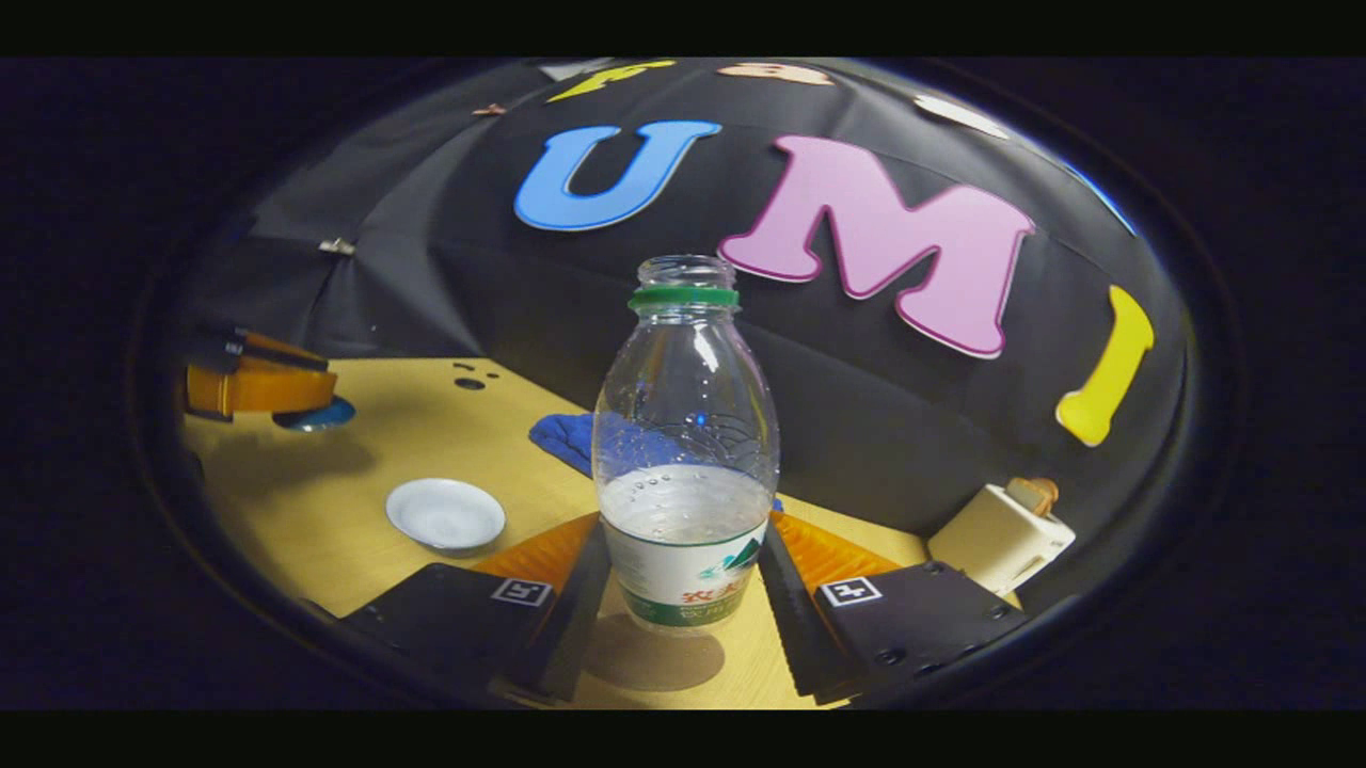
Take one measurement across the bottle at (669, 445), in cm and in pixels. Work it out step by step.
Actual span ~ 6.0 cm
Edges: (592, 445), (778, 445)
Span in the image = 778 - 592 = 186 px
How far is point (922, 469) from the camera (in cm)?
43.7
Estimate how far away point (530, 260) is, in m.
0.486
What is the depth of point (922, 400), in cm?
40.9
